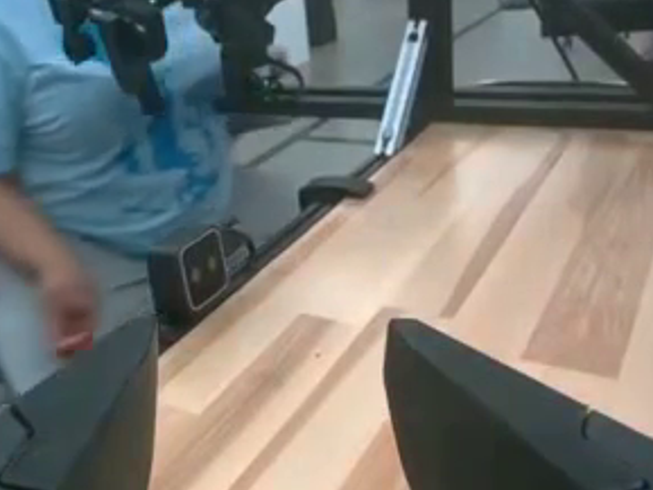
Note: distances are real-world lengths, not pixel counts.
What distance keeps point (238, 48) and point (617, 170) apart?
0.449m

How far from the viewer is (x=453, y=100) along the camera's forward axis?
0.814m

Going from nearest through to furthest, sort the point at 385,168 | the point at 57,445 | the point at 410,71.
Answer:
the point at 57,445 < the point at 385,168 < the point at 410,71

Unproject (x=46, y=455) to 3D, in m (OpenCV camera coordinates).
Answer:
(-0.025, 0.019, 0.062)

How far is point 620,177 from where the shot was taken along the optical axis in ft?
2.094

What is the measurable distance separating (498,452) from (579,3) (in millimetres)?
723

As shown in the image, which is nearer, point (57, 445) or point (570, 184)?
point (57, 445)

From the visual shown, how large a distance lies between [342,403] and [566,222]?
0.854 feet

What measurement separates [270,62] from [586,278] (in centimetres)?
54.8

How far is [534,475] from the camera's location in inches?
2.84

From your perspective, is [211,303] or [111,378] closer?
[111,378]

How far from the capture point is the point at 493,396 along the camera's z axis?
83 mm

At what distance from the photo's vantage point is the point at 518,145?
0.728 meters

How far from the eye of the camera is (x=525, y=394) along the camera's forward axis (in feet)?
0.276

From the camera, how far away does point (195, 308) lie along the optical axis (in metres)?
0.457

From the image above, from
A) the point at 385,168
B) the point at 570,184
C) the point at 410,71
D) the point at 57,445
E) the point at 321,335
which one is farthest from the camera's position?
the point at 410,71

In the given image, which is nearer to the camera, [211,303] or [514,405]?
[514,405]

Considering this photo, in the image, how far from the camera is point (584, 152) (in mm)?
694

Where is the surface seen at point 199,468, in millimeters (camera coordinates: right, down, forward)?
(-61, 106, 346)

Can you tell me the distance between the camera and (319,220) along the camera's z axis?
601mm

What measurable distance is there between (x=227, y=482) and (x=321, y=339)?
124mm

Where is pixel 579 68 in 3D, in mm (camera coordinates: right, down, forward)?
(280, -200, 878)
